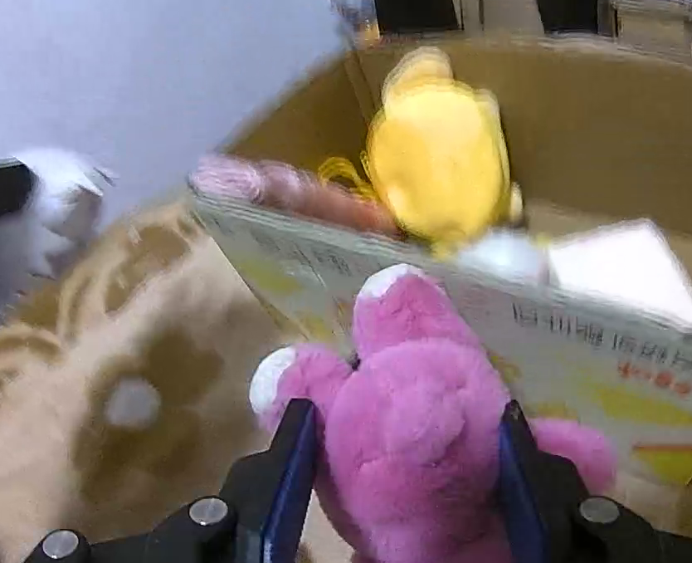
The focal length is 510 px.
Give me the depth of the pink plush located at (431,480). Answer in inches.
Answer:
3.7
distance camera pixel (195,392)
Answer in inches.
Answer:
11.4
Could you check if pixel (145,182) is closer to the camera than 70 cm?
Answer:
No
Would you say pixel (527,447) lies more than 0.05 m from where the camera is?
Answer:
Yes
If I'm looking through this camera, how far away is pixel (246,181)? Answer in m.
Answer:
0.200
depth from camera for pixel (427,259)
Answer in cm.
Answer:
14.8
